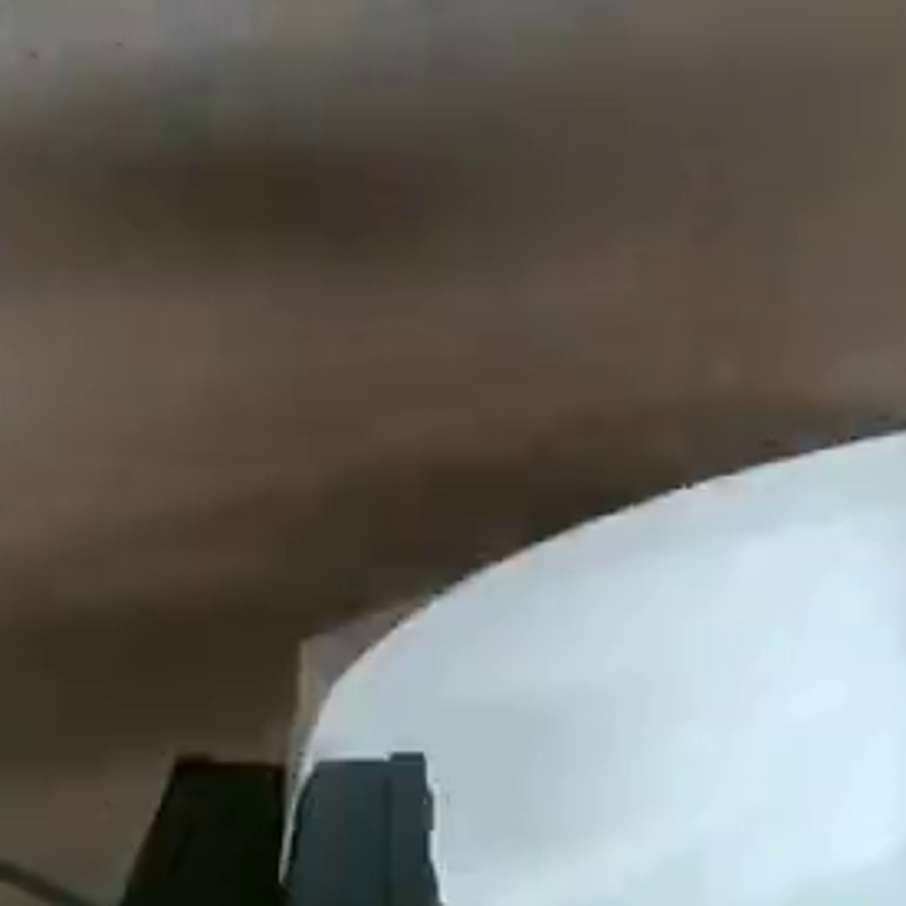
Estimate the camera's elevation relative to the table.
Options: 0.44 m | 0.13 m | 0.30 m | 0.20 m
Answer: 0.20 m
